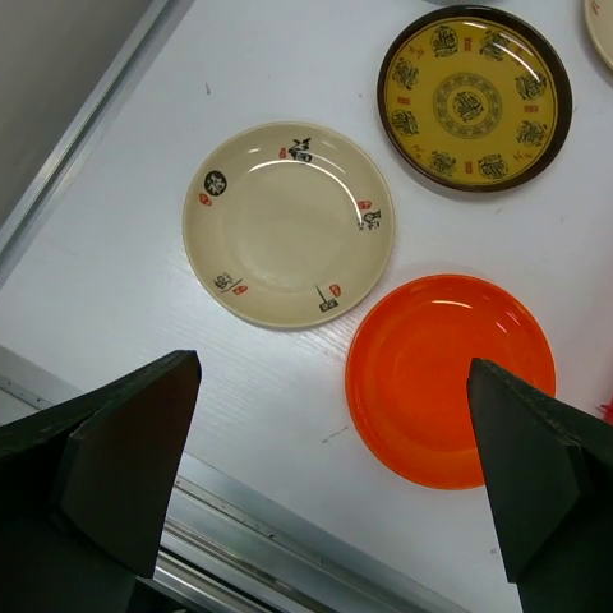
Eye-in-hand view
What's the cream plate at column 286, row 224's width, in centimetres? approximately 15.2 centimetres
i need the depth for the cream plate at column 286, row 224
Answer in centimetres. approximately 37.1 centimetres
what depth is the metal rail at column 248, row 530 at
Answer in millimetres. approximately 354 millimetres
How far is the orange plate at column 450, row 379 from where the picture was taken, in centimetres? approximately 36.4 centimetres
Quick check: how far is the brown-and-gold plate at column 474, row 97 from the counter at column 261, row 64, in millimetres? approximately 169 millimetres
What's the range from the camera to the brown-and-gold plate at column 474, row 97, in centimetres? approximately 39.4 centimetres
